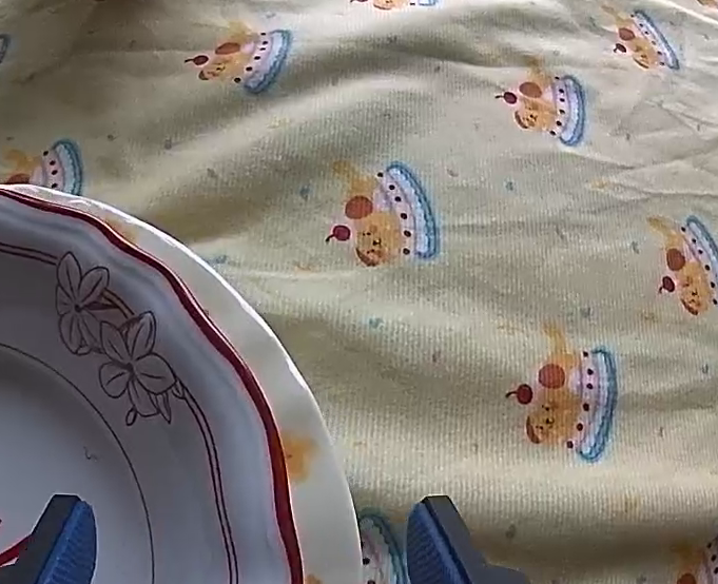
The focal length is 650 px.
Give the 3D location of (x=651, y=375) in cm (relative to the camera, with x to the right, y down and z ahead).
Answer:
(9.8, 2.5, 19.9)

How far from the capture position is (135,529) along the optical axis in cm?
13.6

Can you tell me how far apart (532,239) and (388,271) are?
0.052 m

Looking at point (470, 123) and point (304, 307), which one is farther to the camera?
point (470, 123)

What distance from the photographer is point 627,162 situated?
9.23 inches

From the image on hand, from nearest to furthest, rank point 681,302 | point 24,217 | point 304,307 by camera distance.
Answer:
point 24,217, point 304,307, point 681,302

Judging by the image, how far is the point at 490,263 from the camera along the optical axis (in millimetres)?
208

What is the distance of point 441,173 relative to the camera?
0.221 m

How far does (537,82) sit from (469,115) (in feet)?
0.125

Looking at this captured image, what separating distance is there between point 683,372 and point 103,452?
7.18 inches

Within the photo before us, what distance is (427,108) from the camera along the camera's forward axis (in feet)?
0.762

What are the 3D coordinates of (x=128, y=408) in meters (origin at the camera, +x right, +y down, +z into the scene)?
(-0.051, 0.026, 0.137)

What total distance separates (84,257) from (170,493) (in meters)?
0.056

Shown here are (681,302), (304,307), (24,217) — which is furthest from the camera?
(681,302)

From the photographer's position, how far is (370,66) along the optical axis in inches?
9.20

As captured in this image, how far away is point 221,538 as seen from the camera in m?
0.119

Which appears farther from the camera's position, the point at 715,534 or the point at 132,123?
the point at 132,123

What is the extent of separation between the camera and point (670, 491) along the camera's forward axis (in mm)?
182

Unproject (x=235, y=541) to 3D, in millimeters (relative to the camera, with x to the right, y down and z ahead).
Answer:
(-23, 48, 118)

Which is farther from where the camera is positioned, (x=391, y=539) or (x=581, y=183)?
(x=581, y=183)

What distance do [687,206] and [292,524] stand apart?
0.198 metres

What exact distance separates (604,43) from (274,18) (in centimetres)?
14.4

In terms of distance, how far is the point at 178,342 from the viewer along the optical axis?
0.129m
